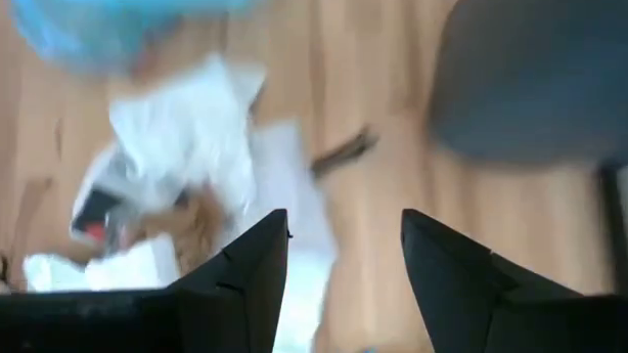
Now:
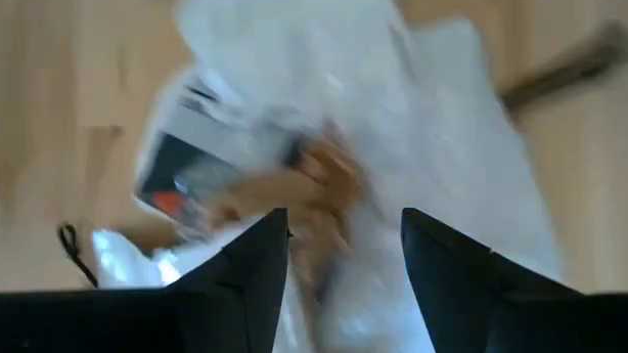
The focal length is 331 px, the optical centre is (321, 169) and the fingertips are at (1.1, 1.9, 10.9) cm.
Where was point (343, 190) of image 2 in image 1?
[212, 223]
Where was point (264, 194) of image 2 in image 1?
[164, 224]
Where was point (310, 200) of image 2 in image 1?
[192, 228]
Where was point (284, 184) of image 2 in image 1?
[177, 218]
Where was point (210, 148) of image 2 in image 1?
[127, 196]
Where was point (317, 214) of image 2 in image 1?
[195, 237]
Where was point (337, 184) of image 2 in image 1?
[209, 219]
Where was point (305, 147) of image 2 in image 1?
[190, 196]
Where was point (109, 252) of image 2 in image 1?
[47, 267]
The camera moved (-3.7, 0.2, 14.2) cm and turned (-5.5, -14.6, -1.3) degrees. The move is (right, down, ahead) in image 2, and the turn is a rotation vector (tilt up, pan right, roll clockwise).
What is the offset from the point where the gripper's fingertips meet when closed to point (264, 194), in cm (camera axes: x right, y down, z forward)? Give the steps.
Match in image 1: (164, 224)
Lens distortion: small, but the point shifts too little to triangulate reliably
Depth by eye: about 19.1 cm
Right of the camera = (x - centre x) * depth / focal length = (264 - 321) * 19.1 / 331 = -3.3 cm
Down from the camera = (y - centre y) * depth / focal length = (194 - 169) * 19.1 / 331 = 1.4 cm
From the fingertips = (right, down, depth) - fingertips = (-3.3, 1.4, 19.1) - (1.1, 1.9, 10.9) = (-4.4, -0.5, 8.2) cm
Would the fingertips close on that exact spot? no
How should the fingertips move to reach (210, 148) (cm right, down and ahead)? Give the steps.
Match in image 1: (127, 196)
Lens distortion: small, but the point shifts too little to triangulate reliably
Depth by eye: about 21.7 cm
Right of the camera = (x - centre x) * depth / focal length = (210 - 321) * 21.7 / 331 = -7.3 cm
Down from the camera = (y - centre y) * depth / focal length = (148 - 169) * 21.7 / 331 = -1.4 cm
From the fingertips = (right, down, depth) - fingertips = (-7.3, -1.4, 21.7) - (1.1, 1.9, 10.9) = (-8.4, -3.3, 10.8) cm
Would the fingertips close on that exact spot? no
